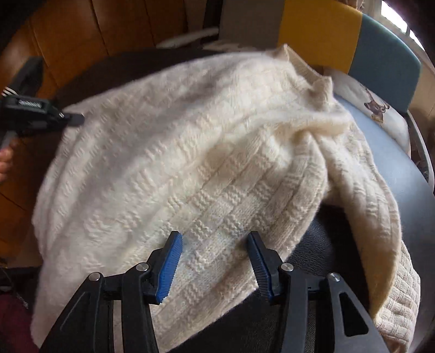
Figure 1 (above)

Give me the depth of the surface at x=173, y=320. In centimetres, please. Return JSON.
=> {"estimate_cm": 8.8}
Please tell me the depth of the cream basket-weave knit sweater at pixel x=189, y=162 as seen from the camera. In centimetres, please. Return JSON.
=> {"estimate_cm": 14.1}
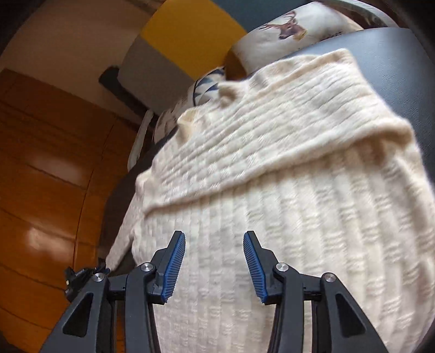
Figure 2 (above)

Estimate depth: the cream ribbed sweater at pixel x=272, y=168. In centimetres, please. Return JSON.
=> {"estimate_cm": 14.6}
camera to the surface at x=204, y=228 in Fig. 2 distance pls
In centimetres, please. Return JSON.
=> {"estimate_cm": 18.2}
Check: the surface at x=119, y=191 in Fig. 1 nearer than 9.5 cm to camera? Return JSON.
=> {"estimate": false}
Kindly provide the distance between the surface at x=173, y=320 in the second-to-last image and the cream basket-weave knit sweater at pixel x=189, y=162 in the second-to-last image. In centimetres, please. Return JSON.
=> {"estimate_cm": 13.1}
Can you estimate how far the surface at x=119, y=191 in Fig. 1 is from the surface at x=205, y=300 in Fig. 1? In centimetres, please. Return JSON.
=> {"estimate_cm": 11.0}
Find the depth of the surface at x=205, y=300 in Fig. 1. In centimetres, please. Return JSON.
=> {"estimate_cm": 9.7}
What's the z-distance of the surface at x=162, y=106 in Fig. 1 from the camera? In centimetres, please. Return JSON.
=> {"estimate_cm": 17.9}
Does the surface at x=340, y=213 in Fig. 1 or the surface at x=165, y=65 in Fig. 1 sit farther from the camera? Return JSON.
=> {"estimate": "surface at x=165, y=65 in Fig. 1"}
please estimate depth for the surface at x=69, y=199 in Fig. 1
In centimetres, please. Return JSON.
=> {"estimate_cm": 13.1}
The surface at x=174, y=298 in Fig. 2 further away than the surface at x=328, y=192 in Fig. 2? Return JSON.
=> {"estimate": true}
